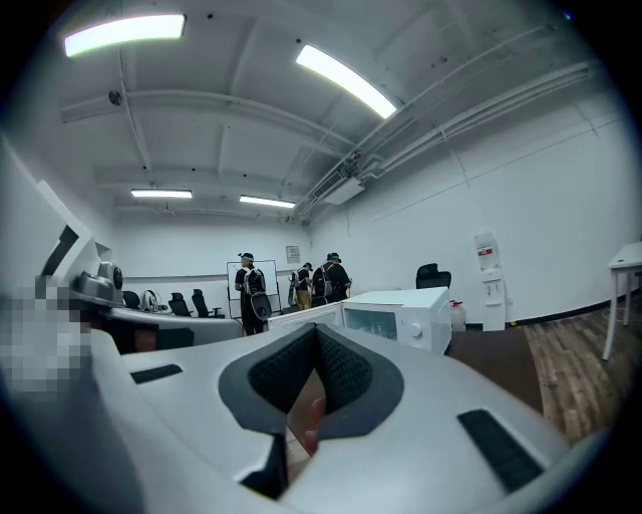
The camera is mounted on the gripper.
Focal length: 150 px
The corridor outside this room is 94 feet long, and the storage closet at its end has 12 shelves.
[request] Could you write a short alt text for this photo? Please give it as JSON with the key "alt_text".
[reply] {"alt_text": "Fisheye view over a gripper in a white-walled room, with people wearing backpacks standing in the background under bright ceiling lights."}
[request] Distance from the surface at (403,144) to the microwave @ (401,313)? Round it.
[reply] 2.9 meters
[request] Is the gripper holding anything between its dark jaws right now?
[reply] No, it looks empty
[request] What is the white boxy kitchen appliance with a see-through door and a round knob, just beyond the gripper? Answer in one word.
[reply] Microwave
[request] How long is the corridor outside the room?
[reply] 94 feet
